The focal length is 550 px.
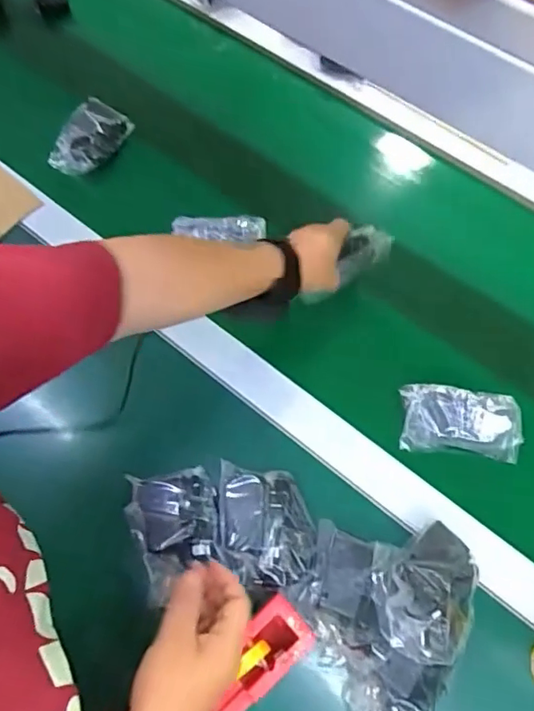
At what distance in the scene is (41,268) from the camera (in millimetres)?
359

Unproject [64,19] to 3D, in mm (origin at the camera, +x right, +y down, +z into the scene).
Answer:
(-328, -544, 898)

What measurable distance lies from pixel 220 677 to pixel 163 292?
28.6 centimetres

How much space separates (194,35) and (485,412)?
80.6 centimetres

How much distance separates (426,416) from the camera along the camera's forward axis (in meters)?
0.601

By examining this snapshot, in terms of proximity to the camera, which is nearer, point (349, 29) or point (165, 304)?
point (349, 29)

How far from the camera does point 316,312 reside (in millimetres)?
703

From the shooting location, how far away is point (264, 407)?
0.619 meters

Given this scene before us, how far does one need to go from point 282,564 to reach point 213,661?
0.615 ft

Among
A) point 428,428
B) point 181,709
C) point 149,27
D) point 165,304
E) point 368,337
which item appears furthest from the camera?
point 149,27

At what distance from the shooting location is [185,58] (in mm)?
1008

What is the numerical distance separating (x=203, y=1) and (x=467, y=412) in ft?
2.489

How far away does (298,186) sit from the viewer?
0.902 metres

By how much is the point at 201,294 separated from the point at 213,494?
20.9 centimetres

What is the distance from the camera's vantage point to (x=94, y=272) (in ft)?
1.248

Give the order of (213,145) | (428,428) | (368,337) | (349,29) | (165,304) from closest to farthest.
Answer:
(349,29) → (165,304) → (428,428) → (368,337) → (213,145)

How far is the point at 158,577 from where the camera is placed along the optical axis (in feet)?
1.729

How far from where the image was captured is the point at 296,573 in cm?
53.2

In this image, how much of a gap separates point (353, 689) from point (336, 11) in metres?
0.519

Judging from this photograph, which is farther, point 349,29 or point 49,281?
point 49,281

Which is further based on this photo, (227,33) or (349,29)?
(227,33)

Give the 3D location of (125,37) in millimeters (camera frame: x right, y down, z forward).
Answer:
(-267, -597, 1042)

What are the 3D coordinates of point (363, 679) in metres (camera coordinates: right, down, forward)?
(0.085, 0.287, 0.491)
